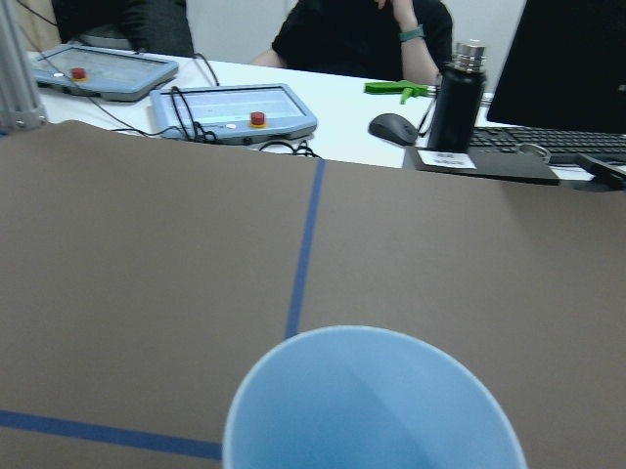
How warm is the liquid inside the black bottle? I can't tell from the photo whether the bottle holds any liquid, let alone how warm it is.
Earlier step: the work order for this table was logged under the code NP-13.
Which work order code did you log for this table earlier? NP-13
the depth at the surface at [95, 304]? 0.368 meters.
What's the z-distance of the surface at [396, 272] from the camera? 0.429 meters.
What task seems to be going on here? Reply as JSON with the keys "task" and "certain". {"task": "tabletop work with a light blue round object", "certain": false}
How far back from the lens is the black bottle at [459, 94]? 0.676 meters.
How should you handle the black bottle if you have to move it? Grip its body firmly, keep upright
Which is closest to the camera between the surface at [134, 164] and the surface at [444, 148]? The surface at [134, 164].
